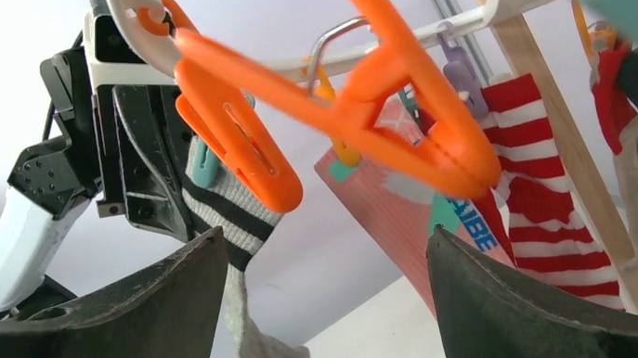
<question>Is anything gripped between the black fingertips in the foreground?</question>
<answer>No, nothing appears to be gripped between them.</answer>
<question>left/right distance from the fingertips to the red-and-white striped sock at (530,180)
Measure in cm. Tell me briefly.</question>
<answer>Estimate: 15 cm right.</answer>
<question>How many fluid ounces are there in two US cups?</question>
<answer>Two US cups hold 16 US fluid ounces.</answer>
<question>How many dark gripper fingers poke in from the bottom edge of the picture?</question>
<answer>Two</answer>
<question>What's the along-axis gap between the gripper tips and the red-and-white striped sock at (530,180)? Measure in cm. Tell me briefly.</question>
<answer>11 cm forward.</answer>
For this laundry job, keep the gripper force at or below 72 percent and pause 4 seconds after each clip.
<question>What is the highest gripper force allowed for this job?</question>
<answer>72 percent</answer>
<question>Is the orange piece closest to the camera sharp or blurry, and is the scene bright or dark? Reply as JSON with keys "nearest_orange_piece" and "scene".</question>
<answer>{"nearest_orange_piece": "blurry", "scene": "bright"}</answer>
